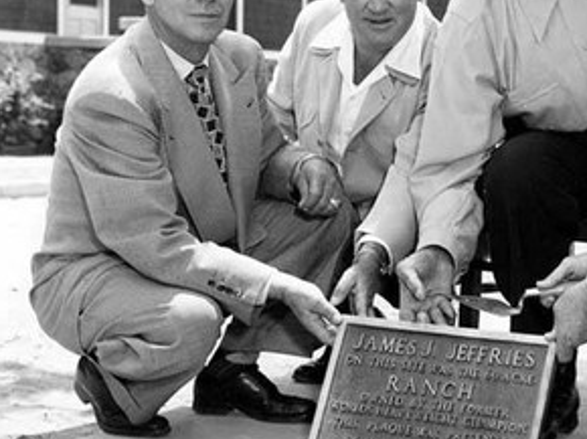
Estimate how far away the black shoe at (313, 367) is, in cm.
520.3
